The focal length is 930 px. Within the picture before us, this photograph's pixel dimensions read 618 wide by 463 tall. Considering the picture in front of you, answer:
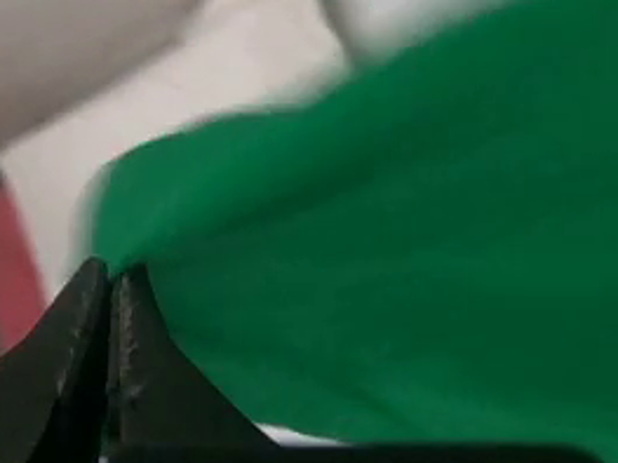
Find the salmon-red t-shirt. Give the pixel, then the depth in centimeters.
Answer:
(3, 266), 60.1 centimeters

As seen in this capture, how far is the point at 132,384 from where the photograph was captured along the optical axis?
91mm

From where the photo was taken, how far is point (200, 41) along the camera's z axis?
0.559m

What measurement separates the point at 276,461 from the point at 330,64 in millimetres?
505

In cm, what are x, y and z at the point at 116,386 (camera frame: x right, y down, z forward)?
(-1.9, 1.6, 9.2)

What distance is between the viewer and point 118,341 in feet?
0.345

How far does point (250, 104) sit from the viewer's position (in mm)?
539

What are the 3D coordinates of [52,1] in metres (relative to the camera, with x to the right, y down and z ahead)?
(-0.152, -0.137, 0.526)

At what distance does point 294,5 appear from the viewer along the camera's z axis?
540mm

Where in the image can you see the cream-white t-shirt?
(125, 128)

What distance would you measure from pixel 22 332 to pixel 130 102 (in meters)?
0.167

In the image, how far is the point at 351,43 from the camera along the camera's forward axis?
1.868ft

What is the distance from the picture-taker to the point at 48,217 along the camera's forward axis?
0.577 meters

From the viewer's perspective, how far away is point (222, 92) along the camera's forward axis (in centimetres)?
54.7
